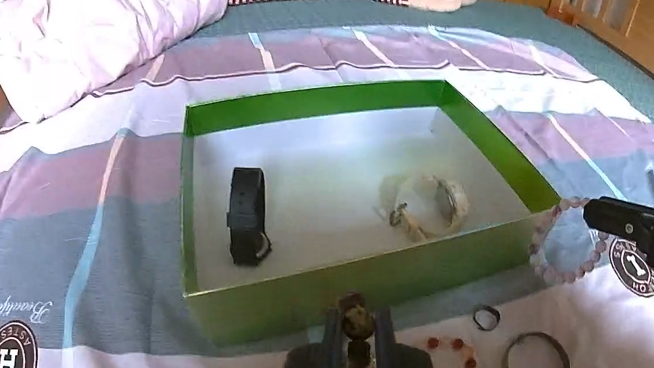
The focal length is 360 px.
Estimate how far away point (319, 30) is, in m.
0.647
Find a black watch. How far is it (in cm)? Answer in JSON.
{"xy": [251, 246], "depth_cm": 25.6}
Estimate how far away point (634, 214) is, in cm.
15.0
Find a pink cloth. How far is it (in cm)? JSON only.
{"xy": [109, 15], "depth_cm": 41.5}
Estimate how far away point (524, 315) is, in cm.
26.3
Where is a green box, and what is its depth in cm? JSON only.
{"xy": [286, 304], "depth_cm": 20.8}
